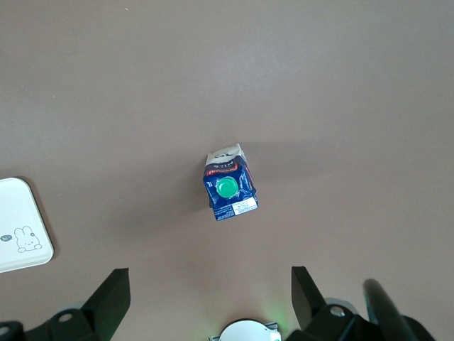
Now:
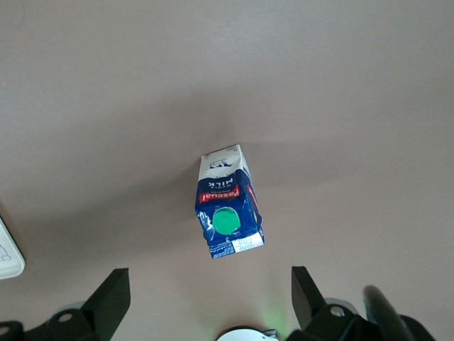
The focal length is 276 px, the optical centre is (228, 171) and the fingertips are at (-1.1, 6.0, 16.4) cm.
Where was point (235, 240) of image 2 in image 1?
[234, 203]
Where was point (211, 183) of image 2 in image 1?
[215, 166]
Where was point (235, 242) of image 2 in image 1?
[234, 205]
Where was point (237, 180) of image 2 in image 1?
[236, 161]
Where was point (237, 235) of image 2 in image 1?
[236, 198]
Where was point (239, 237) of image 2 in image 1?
[237, 200]
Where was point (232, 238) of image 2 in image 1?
[232, 201]
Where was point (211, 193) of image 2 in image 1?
[216, 170]
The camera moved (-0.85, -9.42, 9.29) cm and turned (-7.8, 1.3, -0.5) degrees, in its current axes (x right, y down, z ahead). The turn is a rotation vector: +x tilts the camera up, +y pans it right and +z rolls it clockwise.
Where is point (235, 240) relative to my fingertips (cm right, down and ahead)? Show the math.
In image 1: (234, 203)
Lens distortion: small
Corrected for the turn = (234, 203) rotated by (7.8, -1.3, 0.5) degrees = (228, 165)
Parallax in y = 165 − 240 = -75 px
Pixels from centre = 165 − 171 = -6 px
Depth = (focal length × move down − pixels from centre × move ahead) ÷ parallax = (276 × (-9.42) − (-6) × 9.29) ÷ (-75) = (-2599.92 − (-55.74)) ÷ (-75) = -2544.18 ÷ (-75) = 33.9 cm
Right of the camera = (x − centre x) × depth ÷ focal length = (235 − 228) × 33.9 ÷ 276 = 0.9 cm
Down from the camera = (y − centre y) × depth ÷ focal length = (240 − 171) × 33.9 ÷ 276 = 8.5 cm
Offset = (right, down, depth) − fingertips = (0.9, 8.5, 33.9) − (-1.1, 6.0, 16.4) = (2.0, 2.5, 17.5) cm
If I closed now, would that point be between the fingertips? no
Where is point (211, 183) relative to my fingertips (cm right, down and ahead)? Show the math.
In image 1: (215, 166)
Lens distortion: small
Corrected for the turn = (215, 166) rotated by (7.8, -1.3, 0.5) degrees = (209, 128)
Parallax in y = 128 − 183 = -55 px
Pixels from centre = 128 − 171 = -43 px
Depth = (focal length × move down − pixels from centre × move ahead) ÷ parallax = (276 × (-9.42) − (-43) × 9.29) ÷ (-55) = (-2599.92 − (-399.47)) ÷ (-55) = -2200.45 ÷ (-55) = 40.0 cm
Right of the camera = (x − centre x) × depth ÷ focal length = (211 − 228) × 40.0 ÷ 276 = -2.5 cm
Down from the camera = (y − centre y) × depth ÷ focal length = (183 − 171) × 40.0 ÷ 276 = 1.7 cm
Offset = (right, down, depth) − fingertips = (-2.5, 1.7, 40.0) − (-1.1, 6.0, 16.4) = (-1.4, -4.3, 23.6) cm
If I closed now, would that point be between the fingertips? no
